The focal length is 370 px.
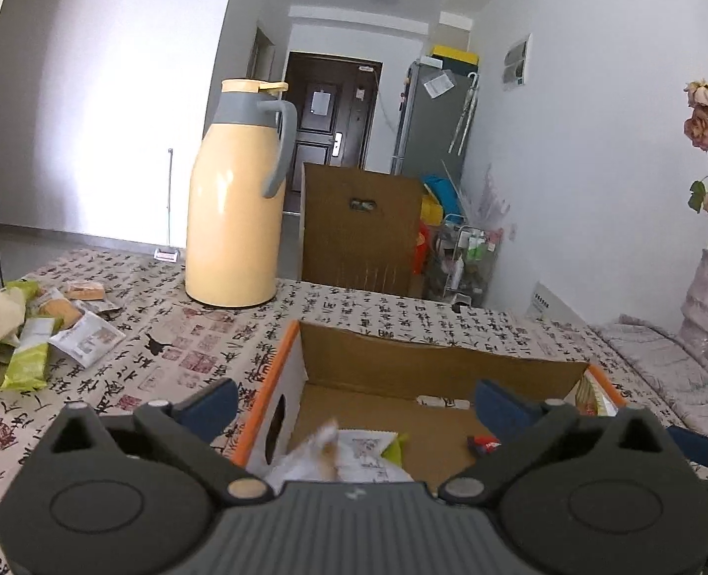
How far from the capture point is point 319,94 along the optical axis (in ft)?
13.92

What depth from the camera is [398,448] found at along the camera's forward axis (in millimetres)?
274

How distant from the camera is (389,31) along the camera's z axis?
3.73 metres

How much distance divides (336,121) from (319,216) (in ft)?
12.49

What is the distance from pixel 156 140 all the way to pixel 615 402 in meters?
2.94

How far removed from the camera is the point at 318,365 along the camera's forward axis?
1.178ft

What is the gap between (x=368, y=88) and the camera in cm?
420.4

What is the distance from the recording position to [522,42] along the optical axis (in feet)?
5.69

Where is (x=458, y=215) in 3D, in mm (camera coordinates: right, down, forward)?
(724, -500, 2475)

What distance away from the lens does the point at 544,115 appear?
1526mm

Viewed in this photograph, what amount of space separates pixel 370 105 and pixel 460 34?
1.59 metres

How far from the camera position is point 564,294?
1.29 m

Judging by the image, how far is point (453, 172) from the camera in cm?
289.0

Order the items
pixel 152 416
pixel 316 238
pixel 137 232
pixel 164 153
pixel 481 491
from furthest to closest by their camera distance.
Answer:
pixel 137 232 → pixel 164 153 → pixel 316 238 → pixel 152 416 → pixel 481 491

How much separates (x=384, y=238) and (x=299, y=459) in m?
1.02

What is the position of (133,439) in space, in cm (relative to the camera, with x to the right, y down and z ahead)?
(-5.7, 3.9, 7.7)

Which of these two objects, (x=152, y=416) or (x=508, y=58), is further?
(x=508, y=58)

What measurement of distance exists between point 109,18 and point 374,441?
345.1cm

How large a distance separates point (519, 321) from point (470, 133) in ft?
8.46

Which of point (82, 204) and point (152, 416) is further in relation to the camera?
point (82, 204)

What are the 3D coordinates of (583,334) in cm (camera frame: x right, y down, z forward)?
(43.8, 8.9, 60.9)

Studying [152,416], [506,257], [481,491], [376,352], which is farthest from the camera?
[506,257]

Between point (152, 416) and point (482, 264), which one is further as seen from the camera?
point (482, 264)
